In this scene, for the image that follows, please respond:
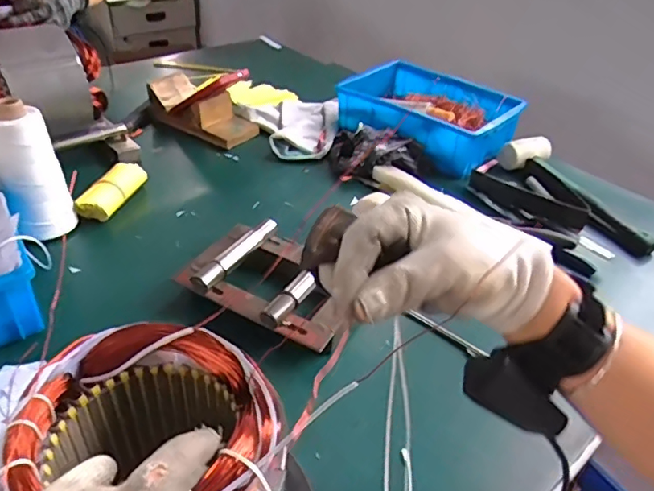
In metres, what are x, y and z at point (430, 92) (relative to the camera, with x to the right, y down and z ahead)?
(0.198, -0.293, 0.993)

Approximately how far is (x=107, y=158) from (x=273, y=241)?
1.251 ft

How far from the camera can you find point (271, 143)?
2.921 feet

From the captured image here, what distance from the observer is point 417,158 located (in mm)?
865

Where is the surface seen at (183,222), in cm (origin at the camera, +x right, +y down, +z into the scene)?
(-19.8, -3.2, 71.8)

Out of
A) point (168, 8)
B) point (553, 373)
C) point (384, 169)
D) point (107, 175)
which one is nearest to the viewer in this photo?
point (553, 373)

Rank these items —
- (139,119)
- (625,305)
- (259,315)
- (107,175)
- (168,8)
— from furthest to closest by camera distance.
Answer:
(168,8) > (139,119) > (107,175) > (625,305) > (259,315)

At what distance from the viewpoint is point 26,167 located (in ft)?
2.029

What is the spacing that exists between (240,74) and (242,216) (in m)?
0.282

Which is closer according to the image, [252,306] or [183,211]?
[252,306]

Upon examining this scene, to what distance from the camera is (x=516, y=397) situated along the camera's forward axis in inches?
13.09

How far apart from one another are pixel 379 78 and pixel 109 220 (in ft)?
2.025

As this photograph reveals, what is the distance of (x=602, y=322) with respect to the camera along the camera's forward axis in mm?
325

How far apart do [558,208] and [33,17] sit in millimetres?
917

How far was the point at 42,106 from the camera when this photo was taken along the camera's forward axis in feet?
2.458

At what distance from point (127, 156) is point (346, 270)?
67.6cm

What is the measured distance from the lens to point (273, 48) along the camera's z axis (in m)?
1.374

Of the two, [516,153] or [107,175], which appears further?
[516,153]

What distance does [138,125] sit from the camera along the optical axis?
979 mm

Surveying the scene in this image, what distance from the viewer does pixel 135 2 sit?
241.8cm

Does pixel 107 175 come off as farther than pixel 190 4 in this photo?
No

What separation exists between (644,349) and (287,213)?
20.05 inches

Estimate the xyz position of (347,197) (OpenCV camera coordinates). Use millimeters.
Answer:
(32, -75, 816)
